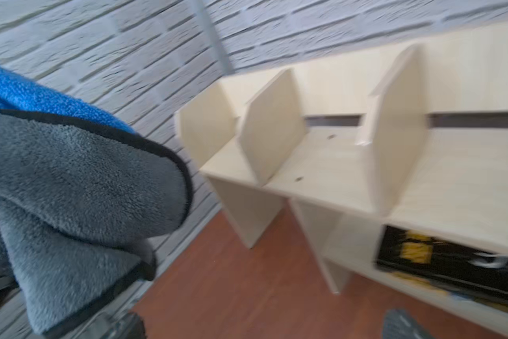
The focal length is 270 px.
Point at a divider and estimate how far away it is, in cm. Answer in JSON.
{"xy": [393, 133], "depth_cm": 26.5}
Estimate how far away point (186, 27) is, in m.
0.798
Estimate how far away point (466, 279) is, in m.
0.292
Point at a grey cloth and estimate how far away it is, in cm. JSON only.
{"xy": [41, 193], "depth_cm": 11.4}
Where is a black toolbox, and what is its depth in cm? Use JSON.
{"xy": [477, 274], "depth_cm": 29.0}
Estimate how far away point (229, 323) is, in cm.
56.3
